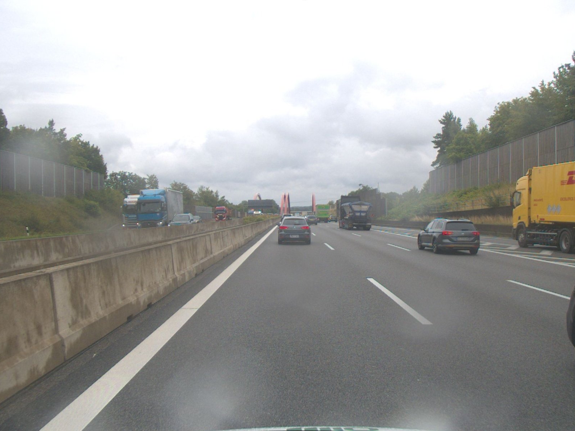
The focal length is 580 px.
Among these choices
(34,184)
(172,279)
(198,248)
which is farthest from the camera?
(34,184)

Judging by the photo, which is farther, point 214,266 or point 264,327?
point 214,266

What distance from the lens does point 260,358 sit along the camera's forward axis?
6.14m

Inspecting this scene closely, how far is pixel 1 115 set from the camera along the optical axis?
70.5 meters

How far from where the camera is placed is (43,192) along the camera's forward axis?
265 feet

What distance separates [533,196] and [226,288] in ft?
75.3

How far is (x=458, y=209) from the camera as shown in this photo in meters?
64.2

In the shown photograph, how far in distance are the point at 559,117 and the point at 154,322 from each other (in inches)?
2109

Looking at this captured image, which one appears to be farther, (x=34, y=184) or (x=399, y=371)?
(x=34, y=184)

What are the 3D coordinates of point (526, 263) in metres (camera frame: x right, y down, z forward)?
(8.11, 1.54, 19.50)

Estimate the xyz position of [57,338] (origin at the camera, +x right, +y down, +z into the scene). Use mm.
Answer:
(-2267, 1157, 5791)

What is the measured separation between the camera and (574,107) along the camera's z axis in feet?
155

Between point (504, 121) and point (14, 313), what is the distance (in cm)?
7436

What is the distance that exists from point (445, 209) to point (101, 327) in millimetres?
69446

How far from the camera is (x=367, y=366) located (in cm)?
592

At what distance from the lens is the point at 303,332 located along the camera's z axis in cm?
749

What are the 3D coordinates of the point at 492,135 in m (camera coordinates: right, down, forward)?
(25.89, -9.67, 72.79)

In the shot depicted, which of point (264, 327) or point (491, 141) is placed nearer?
point (264, 327)

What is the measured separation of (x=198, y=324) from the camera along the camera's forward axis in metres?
7.84

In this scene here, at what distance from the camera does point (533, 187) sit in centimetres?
2983

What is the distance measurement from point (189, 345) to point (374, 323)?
2792mm

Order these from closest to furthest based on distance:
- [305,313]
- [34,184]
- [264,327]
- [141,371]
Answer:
[141,371]
[264,327]
[305,313]
[34,184]

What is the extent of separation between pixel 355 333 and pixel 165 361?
2566 mm
